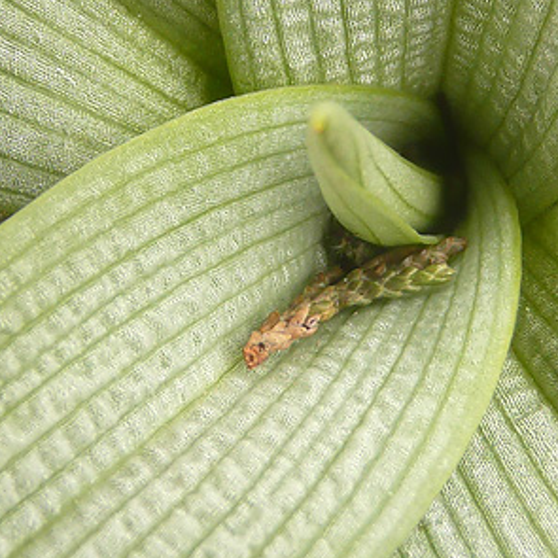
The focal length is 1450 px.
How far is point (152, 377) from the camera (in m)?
0.064
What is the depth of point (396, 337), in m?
0.068
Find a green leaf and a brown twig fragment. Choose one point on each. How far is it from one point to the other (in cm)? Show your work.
Green leaf: pixel (67, 504), depth ≈ 6.1 cm
Brown twig fragment: pixel (354, 294), depth ≈ 7.0 cm
Offset in the image plane ≈ 1.5 cm
Depth offset = 7.0 - 6.1 = 0.9 cm
Total distance = √(offset in the image plane² + depth offset²) = √(1.5² + 0.9²) = 1.7 cm
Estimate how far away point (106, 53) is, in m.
0.075
